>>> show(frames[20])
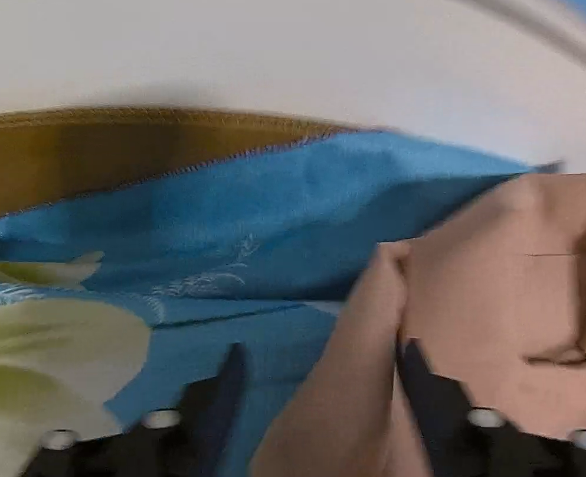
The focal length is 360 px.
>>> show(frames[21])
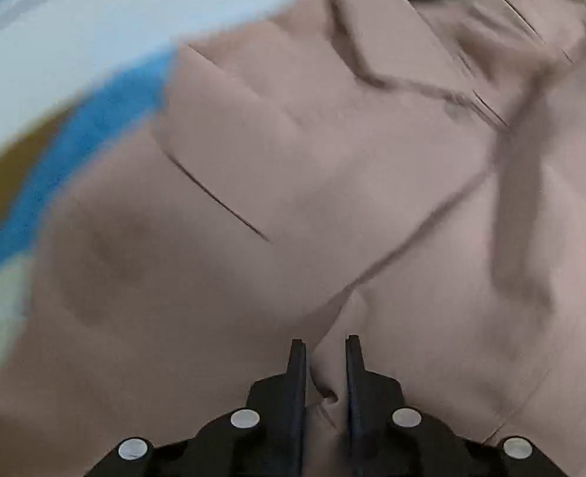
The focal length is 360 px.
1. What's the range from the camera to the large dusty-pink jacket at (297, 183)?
about 18.5 centimetres
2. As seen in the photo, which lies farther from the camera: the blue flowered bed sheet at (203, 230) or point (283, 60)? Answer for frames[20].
the blue flowered bed sheet at (203, 230)
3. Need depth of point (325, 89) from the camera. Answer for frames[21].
about 22.0 centimetres
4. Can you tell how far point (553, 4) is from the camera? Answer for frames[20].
about 11.0 centimetres
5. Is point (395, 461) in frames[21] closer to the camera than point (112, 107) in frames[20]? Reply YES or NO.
YES
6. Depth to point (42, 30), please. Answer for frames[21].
about 20.8 centimetres
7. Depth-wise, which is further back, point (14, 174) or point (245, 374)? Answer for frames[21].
point (14, 174)
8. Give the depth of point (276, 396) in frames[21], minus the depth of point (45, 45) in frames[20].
-4.1 centimetres
